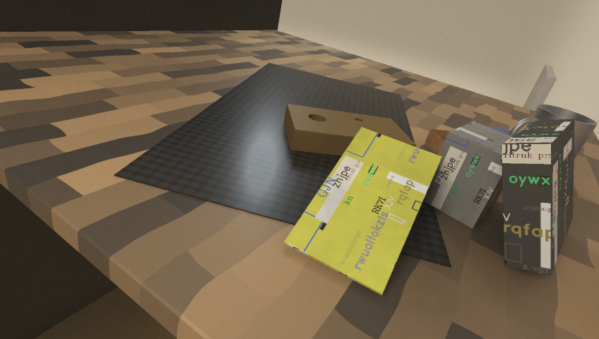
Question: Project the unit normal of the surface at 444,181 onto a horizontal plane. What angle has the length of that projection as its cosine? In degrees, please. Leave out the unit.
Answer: 0

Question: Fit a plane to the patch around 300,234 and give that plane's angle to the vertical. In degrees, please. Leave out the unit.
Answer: 66

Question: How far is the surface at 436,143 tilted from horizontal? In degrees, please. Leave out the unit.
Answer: 90

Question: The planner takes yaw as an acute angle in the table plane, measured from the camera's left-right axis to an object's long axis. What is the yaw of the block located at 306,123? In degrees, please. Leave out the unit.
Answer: 8

